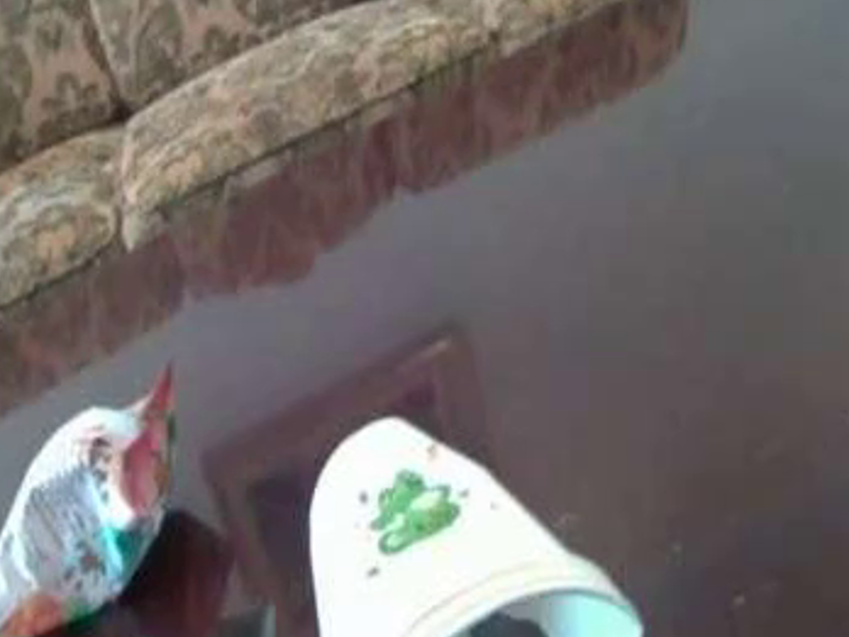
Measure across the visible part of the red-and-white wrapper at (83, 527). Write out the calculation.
True size ≈ 5.6 cm
Opposite edges: (16, 498), (144, 553)
Apparent size = √((144 − 16)² + (553 − 498)²) = 139 px
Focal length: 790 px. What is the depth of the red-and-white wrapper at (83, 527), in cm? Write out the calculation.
Depth = focal length × true size ÷ apparent size = 790 × 5.6 ÷ 139 = 31.8 cm
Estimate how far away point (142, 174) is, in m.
1.165
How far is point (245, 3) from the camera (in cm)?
159.7
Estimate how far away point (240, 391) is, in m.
0.464
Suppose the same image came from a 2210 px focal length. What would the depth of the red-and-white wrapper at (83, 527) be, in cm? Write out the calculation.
Depth = focal length × true size ÷ apparent size = 2210 × 5.6 ÷ 139 = 89.0 cm
